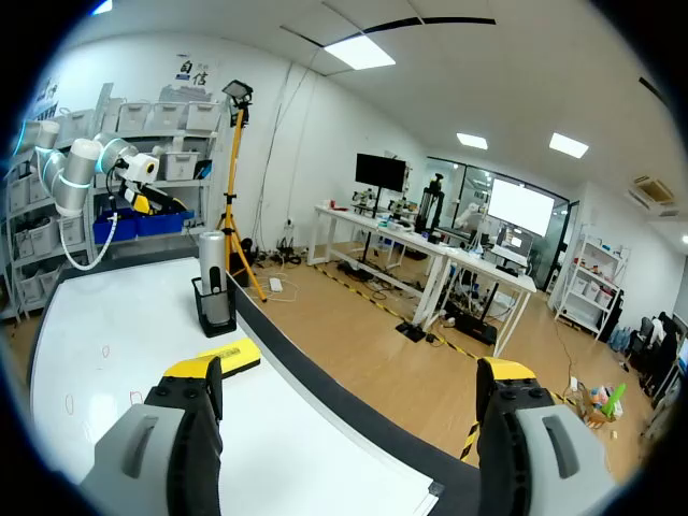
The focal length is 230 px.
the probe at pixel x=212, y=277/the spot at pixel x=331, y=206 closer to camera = The probe at pixel x=212, y=277
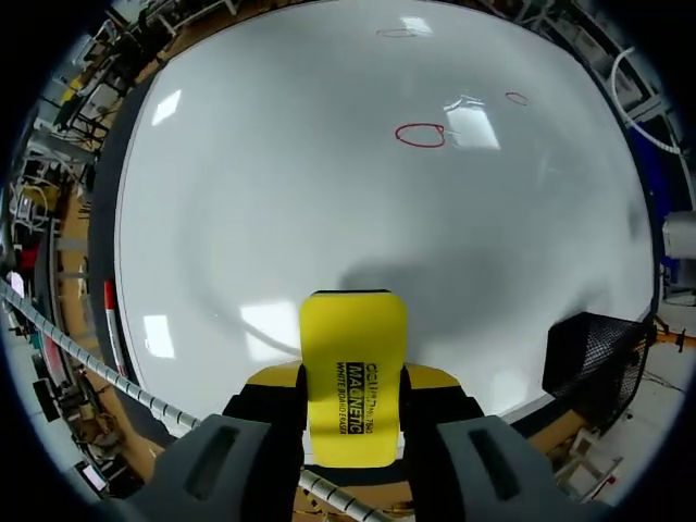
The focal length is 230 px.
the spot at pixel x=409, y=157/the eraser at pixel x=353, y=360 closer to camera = The eraser at pixel x=353, y=360
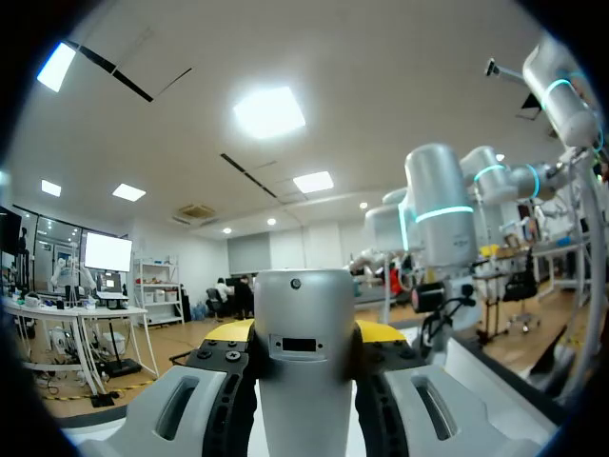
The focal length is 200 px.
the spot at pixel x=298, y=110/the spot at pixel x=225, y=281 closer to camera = The spot at pixel x=298, y=110
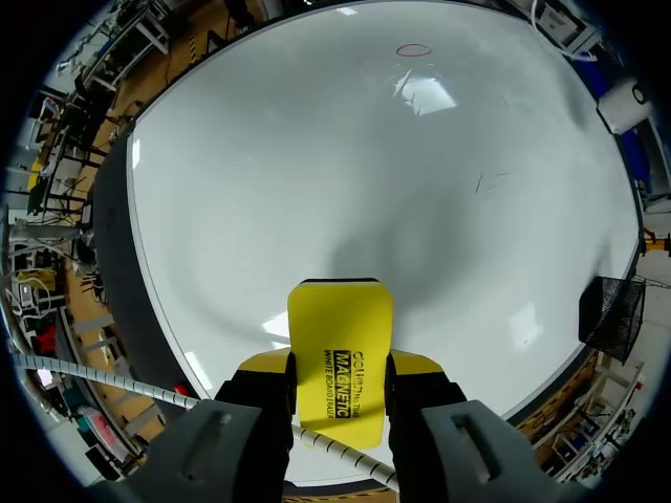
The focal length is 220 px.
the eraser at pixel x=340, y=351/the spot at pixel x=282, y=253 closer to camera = The eraser at pixel x=340, y=351
